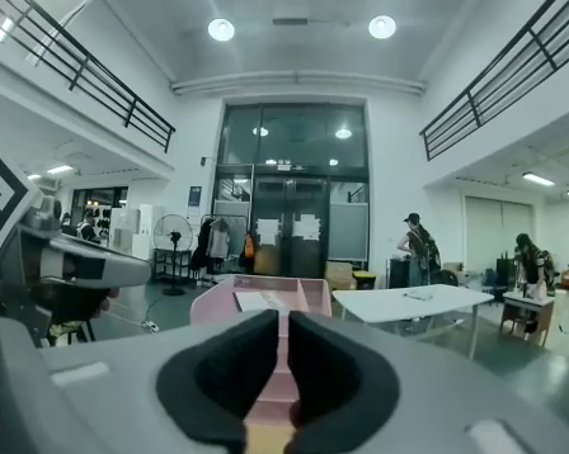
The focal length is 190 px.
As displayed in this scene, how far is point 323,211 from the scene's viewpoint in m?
3.975

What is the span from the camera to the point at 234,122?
14.223 feet

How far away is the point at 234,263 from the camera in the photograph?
4163 millimetres

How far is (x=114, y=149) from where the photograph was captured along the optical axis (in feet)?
8.253

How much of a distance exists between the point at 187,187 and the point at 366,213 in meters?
4.026

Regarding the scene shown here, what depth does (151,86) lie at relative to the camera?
9.997 feet

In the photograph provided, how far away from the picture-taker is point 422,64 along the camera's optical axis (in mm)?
2744

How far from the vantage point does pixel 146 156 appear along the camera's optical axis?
327.1 centimetres

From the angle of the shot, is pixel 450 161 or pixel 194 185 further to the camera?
pixel 194 185

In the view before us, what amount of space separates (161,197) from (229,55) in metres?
3.623

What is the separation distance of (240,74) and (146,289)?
4.986 meters

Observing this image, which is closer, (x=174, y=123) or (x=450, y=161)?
(x=450, y=161)

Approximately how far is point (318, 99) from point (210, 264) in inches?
183.38

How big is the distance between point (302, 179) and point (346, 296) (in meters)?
3.124

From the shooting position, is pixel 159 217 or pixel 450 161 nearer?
pixel 450 161

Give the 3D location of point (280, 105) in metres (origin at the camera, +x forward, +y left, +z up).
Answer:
(4.230, 0.116, 3.023)

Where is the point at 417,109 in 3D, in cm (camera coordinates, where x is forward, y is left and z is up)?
(355.6, -321.8, 279.7)

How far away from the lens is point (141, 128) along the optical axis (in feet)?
10.147

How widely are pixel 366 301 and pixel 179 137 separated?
5062 mm

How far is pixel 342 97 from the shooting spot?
3.786 meters

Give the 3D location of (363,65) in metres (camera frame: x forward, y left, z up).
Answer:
(3.195, -1.759, 3.550)
